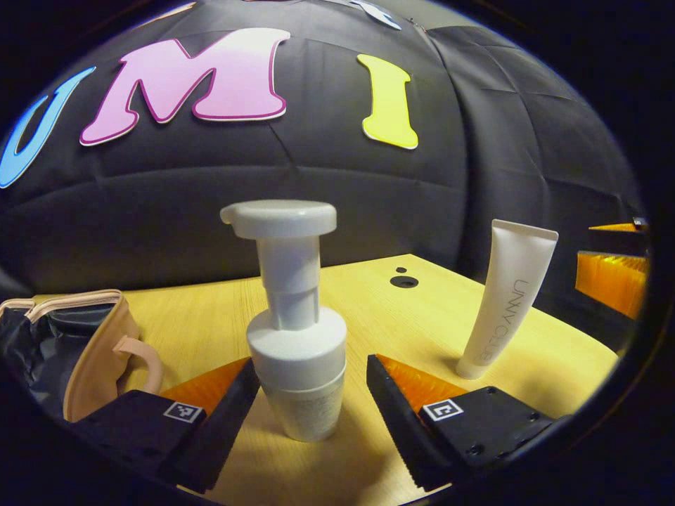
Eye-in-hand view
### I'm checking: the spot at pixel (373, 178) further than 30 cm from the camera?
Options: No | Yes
Yes

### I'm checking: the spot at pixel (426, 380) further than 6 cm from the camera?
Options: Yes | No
Yes

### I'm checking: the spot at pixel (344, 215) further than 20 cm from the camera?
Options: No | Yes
Yes

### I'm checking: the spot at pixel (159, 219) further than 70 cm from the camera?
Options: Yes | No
No

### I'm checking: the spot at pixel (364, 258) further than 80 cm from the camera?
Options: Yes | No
No

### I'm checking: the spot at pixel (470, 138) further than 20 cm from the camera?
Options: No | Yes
Yes

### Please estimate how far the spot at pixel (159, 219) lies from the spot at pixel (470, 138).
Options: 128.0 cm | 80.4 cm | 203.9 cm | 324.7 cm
80.4 cm

